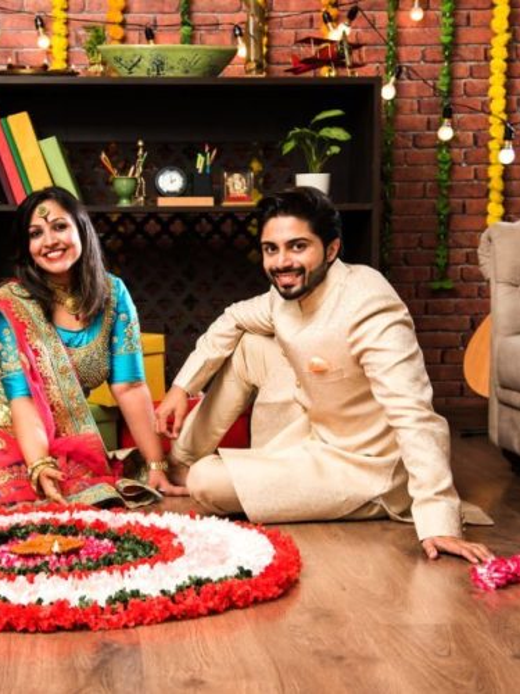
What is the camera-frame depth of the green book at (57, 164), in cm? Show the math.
Edges: (51, 136), (77, 199)
Actual span across the view ≈ 26.8 cm
Span in pixels = √((77 - 51)² + (199 - 136)²) = 68 px
Focal length ≈ 1170 px
Depth = focal length · actual span / span in pixels = 1170 · 26.8 / 68 = 461.1 cm
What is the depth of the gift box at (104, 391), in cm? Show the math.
Edges: (90, 392), (165, 391)
Actual span across the view ≈ 28.9 cm
Span in pixels = √((165 - 90)² + (392 - 391)²) = 75 px
Depth = focal length · actual span / span in pixels = 1170 · 28.9 / 75 = 450.8 cm
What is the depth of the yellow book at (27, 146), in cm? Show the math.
Edges: (16, 113), (43, 189)
Actual span across the view ≈ 31.4 cm
Span in pixels = √((43 - 16)² + (189 - 113)²) = 81 px
Depth = focal length · actual span / span in pixels = 1170 · 31.4 / 81 = 453.6 cm
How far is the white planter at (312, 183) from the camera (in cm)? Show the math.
Edges: (294, 182), (330, 183)
Actual span across the view ≈ 14.2 cm
Span in pixels = √((330 - 294)² + (183 - 182)²) = 36 px
Depth = focal length · actual span / span in pixels = 1170 · 14.2 / 36 = 461.5 cm
